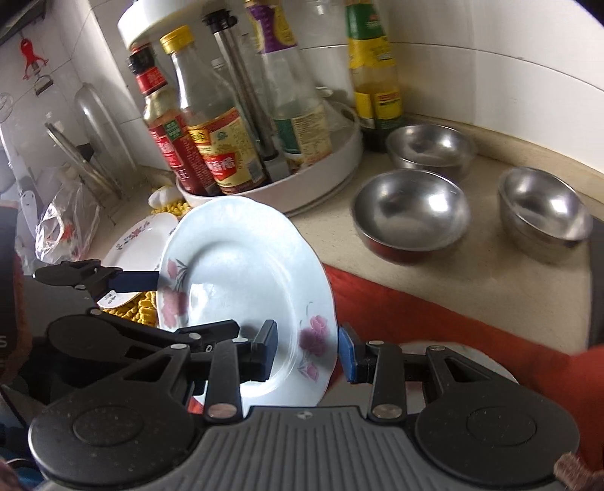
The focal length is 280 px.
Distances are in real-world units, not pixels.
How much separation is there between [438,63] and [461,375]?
0.422m

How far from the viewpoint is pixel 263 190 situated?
1.023 feet

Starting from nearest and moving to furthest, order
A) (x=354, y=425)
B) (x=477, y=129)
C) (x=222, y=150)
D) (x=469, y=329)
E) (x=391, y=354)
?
(x=354, y=425) → (x=391, y=354) → (x=469, y=329) → (x=222, y=150) → (x=477, y=129)

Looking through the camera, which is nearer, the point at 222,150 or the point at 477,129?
the point at 222,150

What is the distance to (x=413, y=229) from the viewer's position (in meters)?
0.263

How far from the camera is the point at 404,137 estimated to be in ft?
1.123

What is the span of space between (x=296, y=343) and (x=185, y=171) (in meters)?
0.281

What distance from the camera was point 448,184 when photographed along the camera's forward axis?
0.824 ft

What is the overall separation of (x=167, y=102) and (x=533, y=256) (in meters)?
0.434

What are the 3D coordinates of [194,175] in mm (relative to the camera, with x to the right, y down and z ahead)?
(-140, -112, 332)

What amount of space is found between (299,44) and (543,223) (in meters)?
0.486

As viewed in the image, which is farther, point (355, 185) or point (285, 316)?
point (355, 185)

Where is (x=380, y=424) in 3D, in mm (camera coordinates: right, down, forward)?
(17, 37, 54)

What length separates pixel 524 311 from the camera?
0.199 metres

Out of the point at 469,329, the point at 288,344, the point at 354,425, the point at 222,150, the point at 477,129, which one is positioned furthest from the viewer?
the point at 477,129

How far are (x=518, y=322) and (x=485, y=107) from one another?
30.9cm

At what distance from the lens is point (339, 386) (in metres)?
0.197

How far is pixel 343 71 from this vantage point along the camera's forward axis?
1.325 feet

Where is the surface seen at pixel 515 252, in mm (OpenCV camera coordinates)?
(229, -10, 240)

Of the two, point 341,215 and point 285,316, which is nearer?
point 285,316

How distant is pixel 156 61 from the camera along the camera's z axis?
233 millimetres

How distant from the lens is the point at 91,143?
43.2cm

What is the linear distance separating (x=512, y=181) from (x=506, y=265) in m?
0.093
